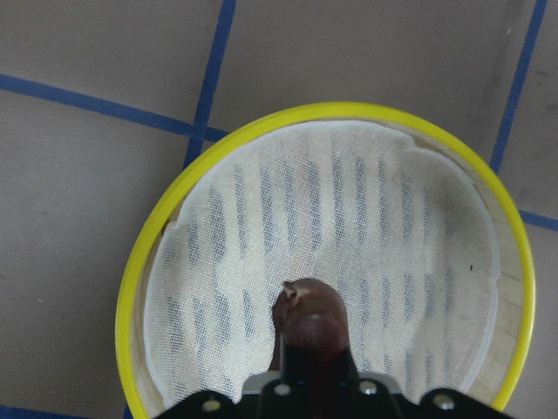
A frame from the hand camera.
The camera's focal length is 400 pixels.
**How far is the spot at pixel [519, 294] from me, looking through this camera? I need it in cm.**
Approx. 23.7 cm.

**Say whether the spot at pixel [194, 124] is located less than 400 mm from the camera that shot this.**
Yep.

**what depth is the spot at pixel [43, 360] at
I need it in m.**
Approx. 0.303 m.

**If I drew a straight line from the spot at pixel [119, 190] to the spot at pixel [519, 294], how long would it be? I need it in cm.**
Approx. 27.4 cm.

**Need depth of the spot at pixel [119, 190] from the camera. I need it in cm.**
Approx. 29.7 cm.

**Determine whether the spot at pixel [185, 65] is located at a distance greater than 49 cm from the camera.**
Nope.

